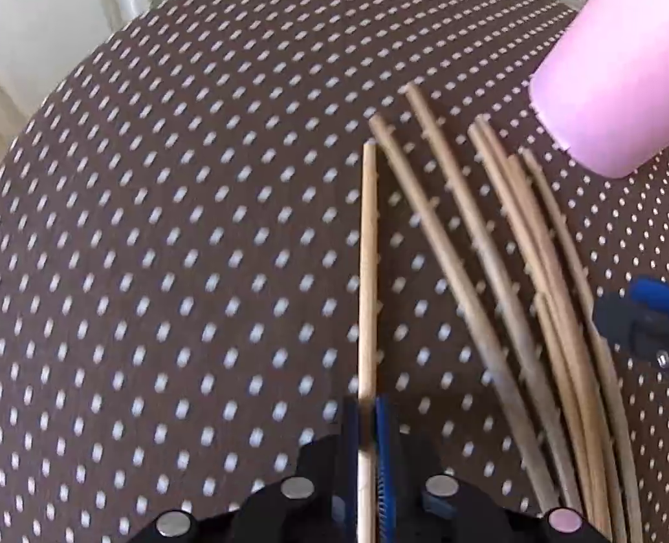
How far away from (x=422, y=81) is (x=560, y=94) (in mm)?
77

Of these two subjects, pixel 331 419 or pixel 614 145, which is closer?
pixel 331 419

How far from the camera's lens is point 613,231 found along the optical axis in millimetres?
150

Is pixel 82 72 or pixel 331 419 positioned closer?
pixel 331 419

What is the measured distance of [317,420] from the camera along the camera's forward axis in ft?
0.36

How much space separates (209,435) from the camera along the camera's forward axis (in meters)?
0.11

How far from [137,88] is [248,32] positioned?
0.06m

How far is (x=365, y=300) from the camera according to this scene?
0.397 ft

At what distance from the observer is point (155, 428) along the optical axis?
0.342ft

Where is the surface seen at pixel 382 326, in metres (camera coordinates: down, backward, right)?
(0.017, -0.124, 0.015)

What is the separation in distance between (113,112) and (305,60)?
0.08m

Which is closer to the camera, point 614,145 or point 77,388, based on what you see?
point 77,388

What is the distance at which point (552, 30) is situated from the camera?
0.20 metres

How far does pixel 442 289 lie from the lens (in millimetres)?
130

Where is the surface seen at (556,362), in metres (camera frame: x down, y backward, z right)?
(0.032, -0.124, 0.079)

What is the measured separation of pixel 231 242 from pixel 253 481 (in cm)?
7.4

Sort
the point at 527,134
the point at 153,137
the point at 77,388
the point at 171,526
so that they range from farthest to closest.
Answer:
the point at 527,134
the point at 153,137
the point at 77,388
the point at 171,526

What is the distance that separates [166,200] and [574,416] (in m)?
0.16

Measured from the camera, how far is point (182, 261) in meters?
0.12

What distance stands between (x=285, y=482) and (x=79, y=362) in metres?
0.08

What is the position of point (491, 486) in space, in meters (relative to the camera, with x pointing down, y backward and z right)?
(0.072, -0.112, 0.052)

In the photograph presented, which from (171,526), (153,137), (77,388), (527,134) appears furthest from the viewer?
(527,134)

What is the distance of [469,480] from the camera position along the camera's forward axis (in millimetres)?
112
